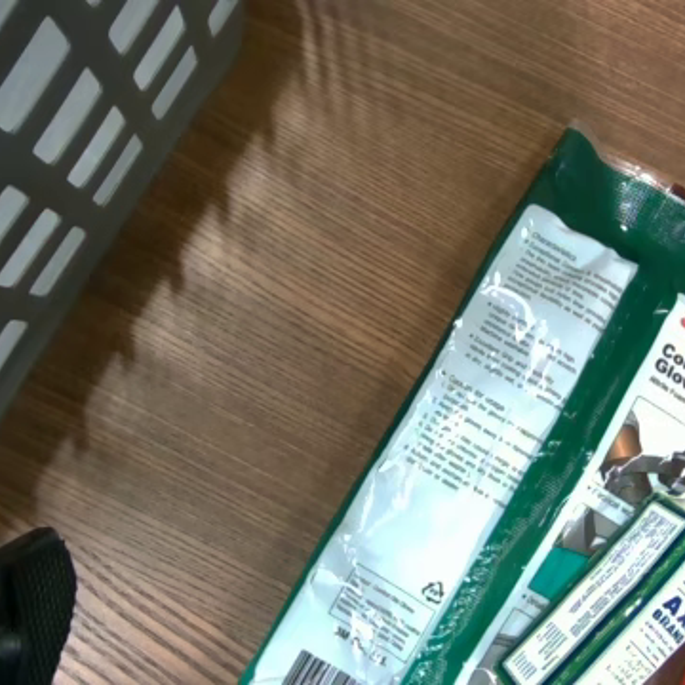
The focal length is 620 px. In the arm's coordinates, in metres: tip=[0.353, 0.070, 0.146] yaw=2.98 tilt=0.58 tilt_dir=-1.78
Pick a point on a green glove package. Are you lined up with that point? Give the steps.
Green glove package: at (547, 438)
Where the gripper would land: (382, 478)
Error right in the image: about 0.062 m
Error up in the image: about 0.015 m
Image right, in the arm's axes = (cos(yaw), sin(yaw)) = (cos(2.98), sin(2.98)) = (-0.987, 0.161)
Image up, in the arm's axes = (-sin(yaw), cos(yaw)) = (-0.161, -0.987)
Move = error right * image right + error up * image up = 0.062 * (-0.987, 0.161) + 0.015 * (-0.161, -0.987) = (-0.064, -0.005) m
Goal = tip + move = (0.353, 0.070) + (-0.064, -0.005) = (0.289, 0.065) m
Length of the move = sqrt((-0.064)^2 + (-0.005)^2) = 0.064 m
Lined up (within 0.02 m)? 0.064 >= 0.02, so no
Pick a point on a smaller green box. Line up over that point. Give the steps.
Smaller green box: at (623, 581)
Where the gripper would land: (382, 478)
Error right in the image: about 0.085 m
Error up in the image: about -0.034 m
Image right, in the arm's axes = (cos(yaw), sin(yaw)) = (cos(2.98), sin(2.98)) = (-0.987, 0.161)
Image up, in the arm's axes = (-sin(yaw), cos(yaw)) = (-0.161, -0.987)
Move = error right * image right + error up * image up = 0.085 * (-0.987, 0.161) + (-0.034) * (-0.161, -0.987) = (-0.078, 0.047) m
Goal = tip + move = (0.353, 0.070) + (-0.078, 0.047) = (0.275, 0.117) m
Length of the move = sqrt((-0.078)^2 + 0.047^2) = 0.091 m
Lined up before the move (within 0.02 m)? 0.091 >= 0.02, so no
